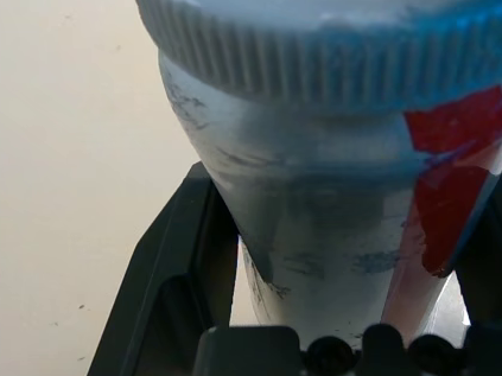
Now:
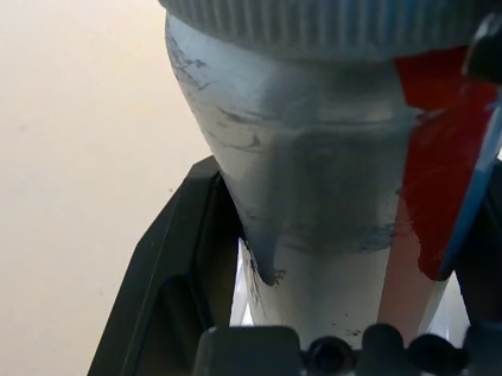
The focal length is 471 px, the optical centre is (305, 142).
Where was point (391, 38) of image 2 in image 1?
moved
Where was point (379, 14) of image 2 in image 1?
moved
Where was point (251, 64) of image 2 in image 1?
moved
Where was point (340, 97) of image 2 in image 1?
moved
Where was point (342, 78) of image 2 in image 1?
moved
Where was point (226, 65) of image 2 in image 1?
moved
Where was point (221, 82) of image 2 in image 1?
moved
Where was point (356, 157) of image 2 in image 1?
moved
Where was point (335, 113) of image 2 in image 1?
moved
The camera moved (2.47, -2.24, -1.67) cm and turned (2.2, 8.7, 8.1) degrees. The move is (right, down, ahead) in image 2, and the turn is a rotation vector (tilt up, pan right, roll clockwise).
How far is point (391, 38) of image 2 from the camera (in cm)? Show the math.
Same point in image 1: it moved, so can't triangulate
Depth ≈ 5.3 cm
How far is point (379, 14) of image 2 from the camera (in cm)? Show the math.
Same point in image 1: it moved, so can't triangulate
Depth ≈ 5.2 cm
